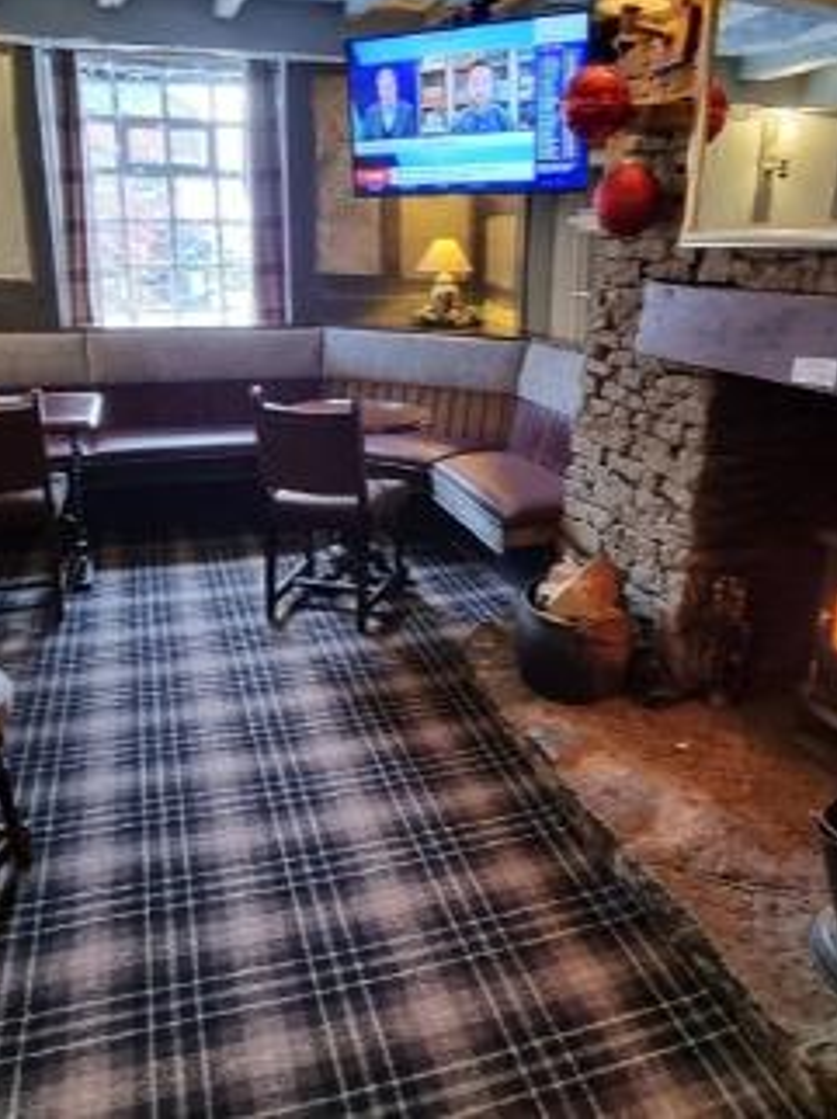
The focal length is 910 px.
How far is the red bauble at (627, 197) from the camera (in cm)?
280.1
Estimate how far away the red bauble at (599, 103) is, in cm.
273.2
